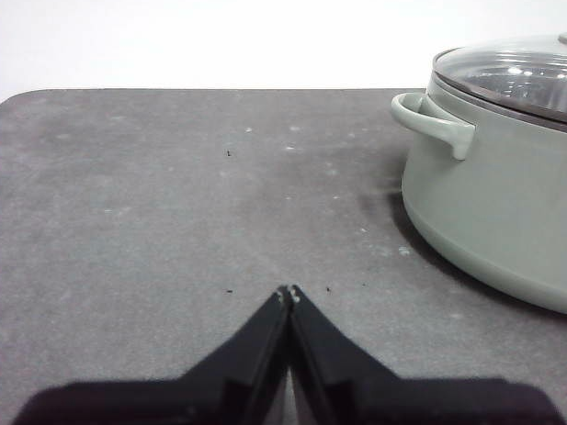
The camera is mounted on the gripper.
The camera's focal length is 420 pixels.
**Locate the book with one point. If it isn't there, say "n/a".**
n/a

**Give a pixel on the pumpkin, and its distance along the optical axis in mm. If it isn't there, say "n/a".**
n/a

**How much is the distance from pixel 259,340 to the pot near 502,206? If it isn't there, say "n/a".**
Around 228 millimeters, point to point.

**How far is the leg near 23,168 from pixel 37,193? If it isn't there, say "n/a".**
n/a

